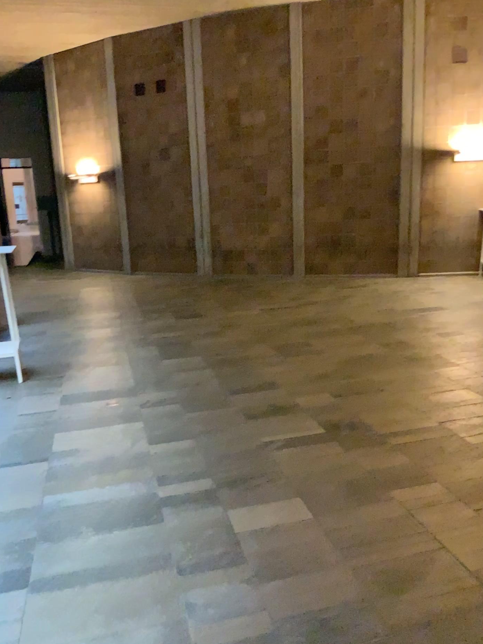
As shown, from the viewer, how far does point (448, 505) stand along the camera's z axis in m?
2.73

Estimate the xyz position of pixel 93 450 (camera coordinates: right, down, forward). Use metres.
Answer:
(-0.92, 0.80, 3.48)

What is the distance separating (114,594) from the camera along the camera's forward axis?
222cm

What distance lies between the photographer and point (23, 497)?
296cm

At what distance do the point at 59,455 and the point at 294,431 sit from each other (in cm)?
148

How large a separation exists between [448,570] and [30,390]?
3465mm

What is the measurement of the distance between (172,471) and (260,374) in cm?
169

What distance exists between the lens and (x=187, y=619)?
2071mm

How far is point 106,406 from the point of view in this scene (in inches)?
164

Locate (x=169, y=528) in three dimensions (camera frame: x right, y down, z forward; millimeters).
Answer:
(-341, 976, 2631)

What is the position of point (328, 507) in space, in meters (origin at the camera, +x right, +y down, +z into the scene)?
(0.43, 0.92, 2.75)

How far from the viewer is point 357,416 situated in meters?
3.83

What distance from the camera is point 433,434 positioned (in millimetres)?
3505

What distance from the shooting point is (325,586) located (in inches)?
87.3

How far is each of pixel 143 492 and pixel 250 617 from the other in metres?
1.07

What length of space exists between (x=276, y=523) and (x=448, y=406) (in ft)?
6.11

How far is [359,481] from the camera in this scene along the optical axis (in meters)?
2.98

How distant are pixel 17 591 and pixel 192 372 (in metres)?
2.70
